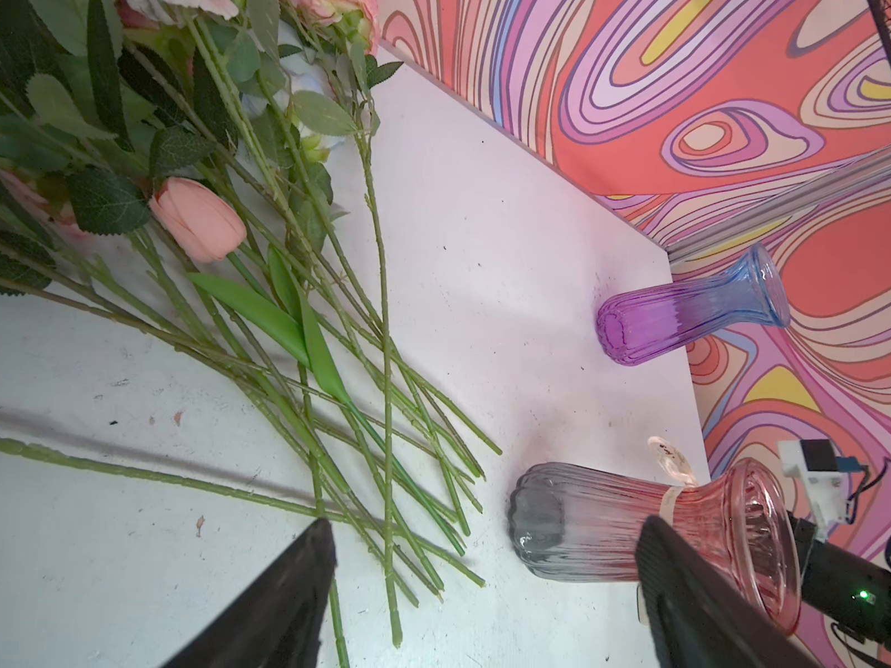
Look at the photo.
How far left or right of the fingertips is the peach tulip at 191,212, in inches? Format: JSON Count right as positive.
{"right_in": -6.1}

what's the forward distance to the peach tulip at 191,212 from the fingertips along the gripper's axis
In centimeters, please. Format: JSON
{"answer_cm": 14.4}

